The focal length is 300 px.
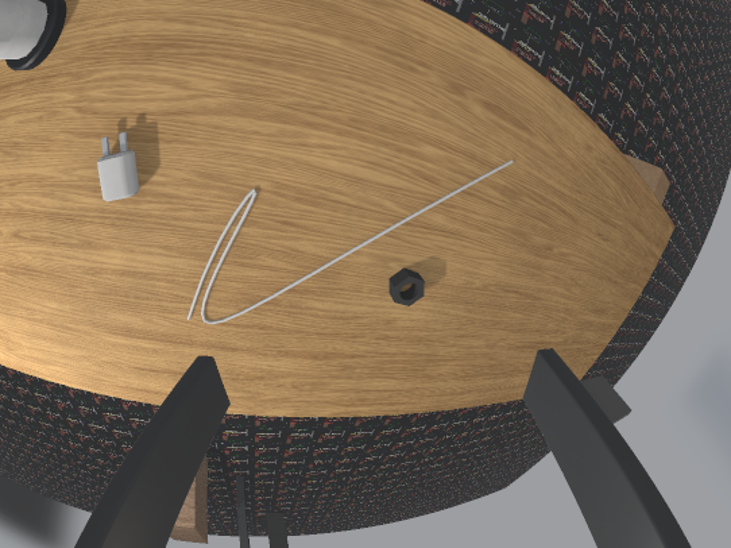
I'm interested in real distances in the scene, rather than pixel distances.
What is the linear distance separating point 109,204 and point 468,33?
1.352 feet

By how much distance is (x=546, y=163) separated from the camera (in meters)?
0.332

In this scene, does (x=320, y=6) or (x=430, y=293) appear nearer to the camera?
(x=320, y=6)

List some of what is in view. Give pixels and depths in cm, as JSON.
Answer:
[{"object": "plug", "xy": [118, 172], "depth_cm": 20.1}, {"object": "nut", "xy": [410, 292], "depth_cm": 37.3}]

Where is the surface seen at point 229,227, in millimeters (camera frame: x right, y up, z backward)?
(-139, 49, -285)

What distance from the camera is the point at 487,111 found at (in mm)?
282

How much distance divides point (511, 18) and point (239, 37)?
106.2 centimetres

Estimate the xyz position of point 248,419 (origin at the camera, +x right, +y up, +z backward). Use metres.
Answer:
(-0.623, -0.754, -1.376)

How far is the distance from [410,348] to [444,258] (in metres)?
0.153

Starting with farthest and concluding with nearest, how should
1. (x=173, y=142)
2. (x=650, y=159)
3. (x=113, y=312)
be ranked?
(x=650, y=159)
(x=113, y=312)
(x=173, y=142)

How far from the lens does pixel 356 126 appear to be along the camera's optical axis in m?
0.266

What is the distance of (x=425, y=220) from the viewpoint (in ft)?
1.103

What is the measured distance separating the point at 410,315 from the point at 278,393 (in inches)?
9.20

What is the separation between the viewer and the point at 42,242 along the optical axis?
213mm

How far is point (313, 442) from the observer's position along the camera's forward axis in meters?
1.618

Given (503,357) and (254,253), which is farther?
(503,357)

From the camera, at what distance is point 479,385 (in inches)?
21.81

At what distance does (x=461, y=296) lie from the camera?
410mm
